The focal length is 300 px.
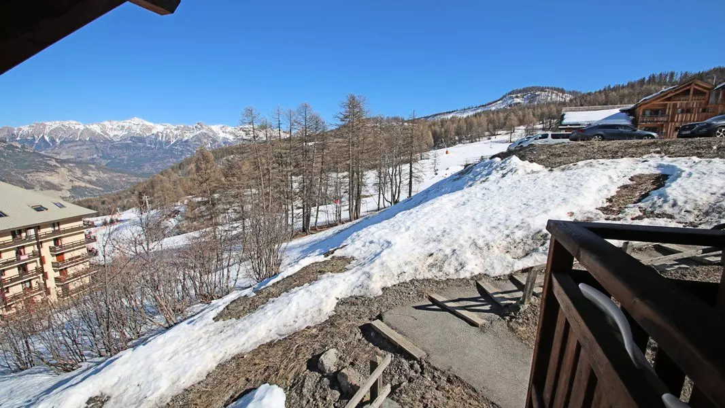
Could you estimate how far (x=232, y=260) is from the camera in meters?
17.6

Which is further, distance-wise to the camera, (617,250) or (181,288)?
(181,288)

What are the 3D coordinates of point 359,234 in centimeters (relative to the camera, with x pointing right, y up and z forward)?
(-13, -128, 1270)

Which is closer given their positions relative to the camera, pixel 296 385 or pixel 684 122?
pixel 296 385

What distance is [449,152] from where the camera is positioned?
74.0 metres

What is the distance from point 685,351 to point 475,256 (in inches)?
324

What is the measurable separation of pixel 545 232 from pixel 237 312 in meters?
8.84

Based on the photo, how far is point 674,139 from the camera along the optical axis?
14.6m

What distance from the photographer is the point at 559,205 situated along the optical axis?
1033 cm

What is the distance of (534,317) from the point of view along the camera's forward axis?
5.70 metres

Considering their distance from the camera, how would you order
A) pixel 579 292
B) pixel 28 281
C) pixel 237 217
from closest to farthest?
pixel 579 292 < pixel 237 217 < pixel 28 281

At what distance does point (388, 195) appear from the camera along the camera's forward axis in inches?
1866

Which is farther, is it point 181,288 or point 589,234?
point 181,288

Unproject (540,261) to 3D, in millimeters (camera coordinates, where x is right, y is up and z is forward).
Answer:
(4651, -1503, 7879)

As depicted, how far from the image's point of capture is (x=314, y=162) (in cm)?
3189

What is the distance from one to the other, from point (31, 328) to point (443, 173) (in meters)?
50.0

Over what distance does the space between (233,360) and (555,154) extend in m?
17.7

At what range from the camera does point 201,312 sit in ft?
26.3

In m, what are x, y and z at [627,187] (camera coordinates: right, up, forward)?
(9.65, 0.61, 10.98)

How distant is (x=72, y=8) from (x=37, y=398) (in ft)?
28.2

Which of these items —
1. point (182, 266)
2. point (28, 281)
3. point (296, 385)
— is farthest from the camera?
point (28, 281)

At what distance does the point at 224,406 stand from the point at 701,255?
1016cm

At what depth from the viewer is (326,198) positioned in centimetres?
3906
